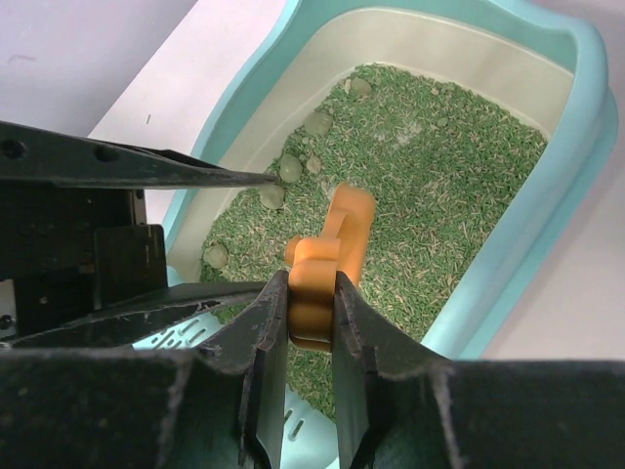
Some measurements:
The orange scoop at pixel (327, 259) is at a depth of 13 cm.
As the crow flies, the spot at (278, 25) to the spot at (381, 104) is 17 cm.
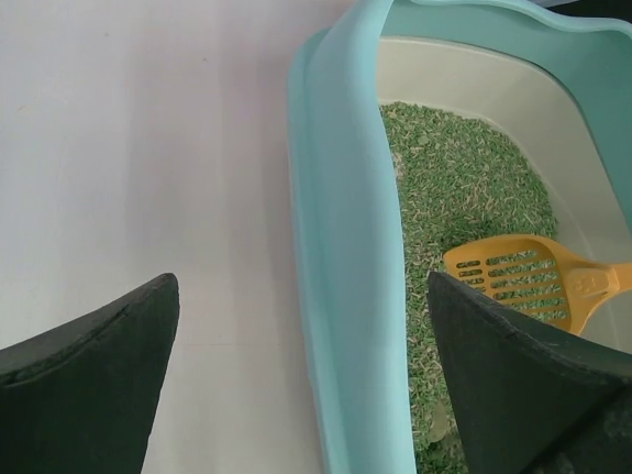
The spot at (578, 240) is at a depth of 45 cm.
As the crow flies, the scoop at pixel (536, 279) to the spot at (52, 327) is 38 cm.
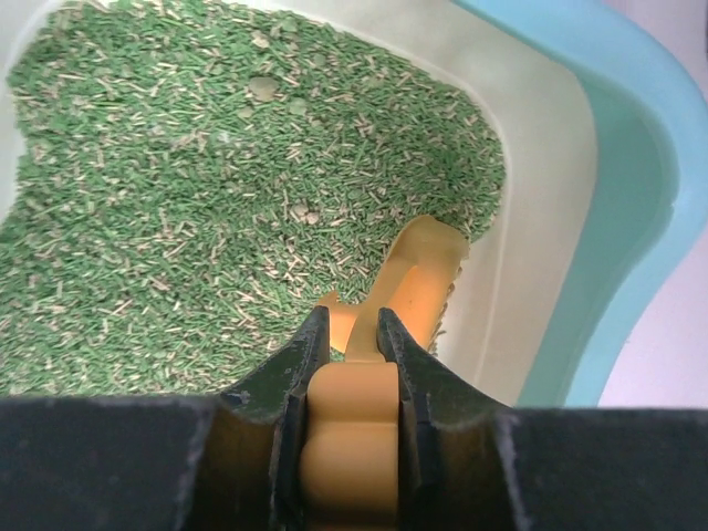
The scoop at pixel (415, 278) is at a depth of 19 cm.
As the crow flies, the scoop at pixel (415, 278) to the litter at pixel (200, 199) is 14 cm.
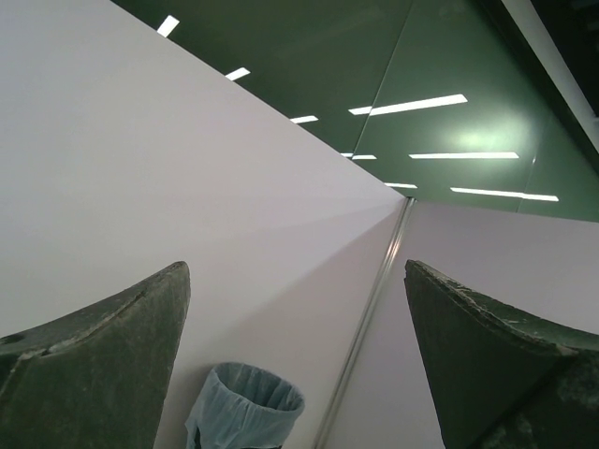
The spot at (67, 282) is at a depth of 75 cm.
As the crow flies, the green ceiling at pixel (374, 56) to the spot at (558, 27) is 156 cm.
